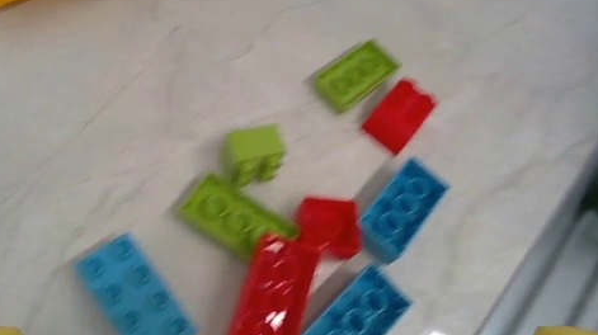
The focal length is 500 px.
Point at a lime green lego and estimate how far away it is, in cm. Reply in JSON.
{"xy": [361, 71], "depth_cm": 36.0}
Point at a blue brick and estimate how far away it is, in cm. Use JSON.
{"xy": [135, 297], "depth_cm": 24.3}
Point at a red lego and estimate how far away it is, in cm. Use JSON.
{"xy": [405, 107], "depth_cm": 34.0}
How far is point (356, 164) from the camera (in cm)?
33.3
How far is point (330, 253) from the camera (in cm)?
28.1
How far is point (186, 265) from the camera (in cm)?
27.6
